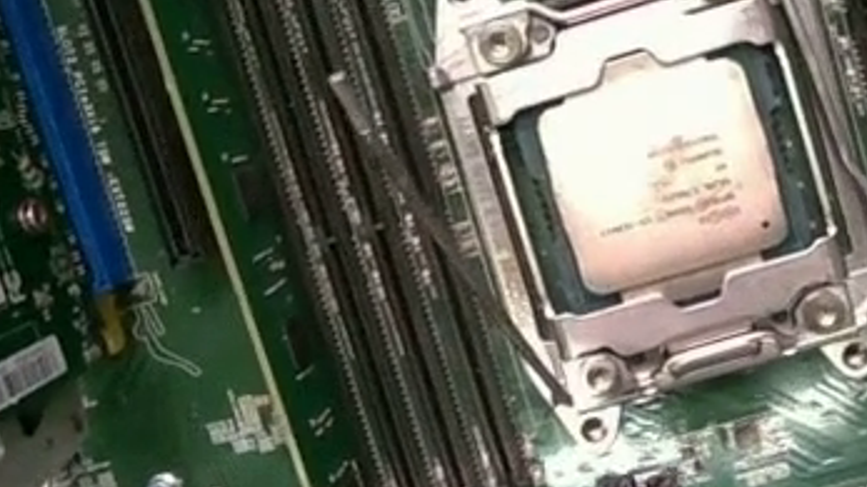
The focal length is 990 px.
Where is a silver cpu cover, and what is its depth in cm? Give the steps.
Location: (680, 223)
Opposite edges: (475, 221), (846, 110)
Apparent size = sqrt((846 - 475)^2 + (221 - 110)^2) = 387 px
True size ≈ 7.7 cm
Distance from the camera = focal length * true size / apparent size = 990 * 7.7 / 387 = 19.7 cm
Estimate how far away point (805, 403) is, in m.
0.205
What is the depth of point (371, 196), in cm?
20.1
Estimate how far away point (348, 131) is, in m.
0.200
